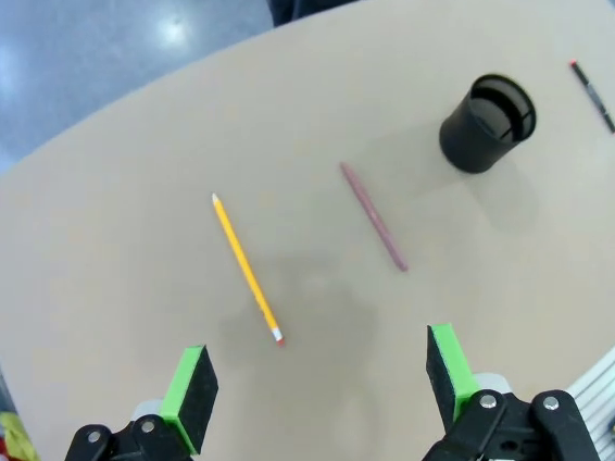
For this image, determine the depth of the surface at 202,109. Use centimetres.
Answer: Approximately 46.3 cm.
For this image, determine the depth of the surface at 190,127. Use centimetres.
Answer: Approximately 45.8 cm.
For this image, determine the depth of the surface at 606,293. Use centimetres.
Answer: Approximately 43.1 cm.
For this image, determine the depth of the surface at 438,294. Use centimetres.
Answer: Approximately 42.8 cm.
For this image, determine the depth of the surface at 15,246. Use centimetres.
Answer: Approximately 42.9 cm.
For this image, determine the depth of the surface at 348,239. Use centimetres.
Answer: Approximately 43.8 cm.
